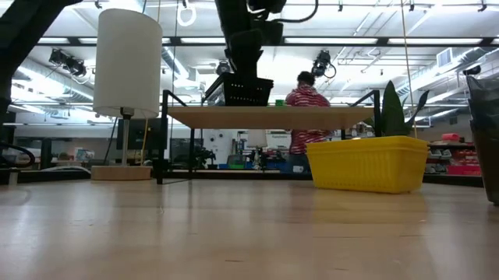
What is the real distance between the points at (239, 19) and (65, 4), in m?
0.300
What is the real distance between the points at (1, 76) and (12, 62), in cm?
2.8
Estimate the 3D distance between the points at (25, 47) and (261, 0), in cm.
40.7
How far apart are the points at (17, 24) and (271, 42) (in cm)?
41.9
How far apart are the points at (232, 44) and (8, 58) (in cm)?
34.8
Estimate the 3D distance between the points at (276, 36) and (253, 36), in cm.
9.0
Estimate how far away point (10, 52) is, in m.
0.391
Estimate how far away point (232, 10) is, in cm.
45.9
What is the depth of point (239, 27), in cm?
46.3
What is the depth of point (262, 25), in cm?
47.2
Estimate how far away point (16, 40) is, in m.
0.390
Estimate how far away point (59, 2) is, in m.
0.426
